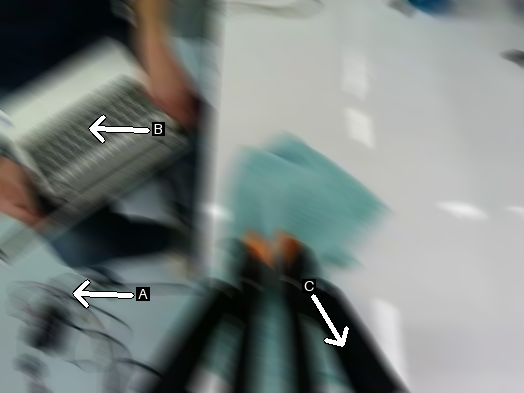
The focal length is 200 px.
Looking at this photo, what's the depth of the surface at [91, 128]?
Approximately 40.1 centimetres

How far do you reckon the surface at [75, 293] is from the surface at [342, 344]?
Approximately 134.2 centimetres

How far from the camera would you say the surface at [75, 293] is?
Approximately 92.7 centimetres

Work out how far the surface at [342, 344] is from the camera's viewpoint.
Approximately 9.6 centimetres

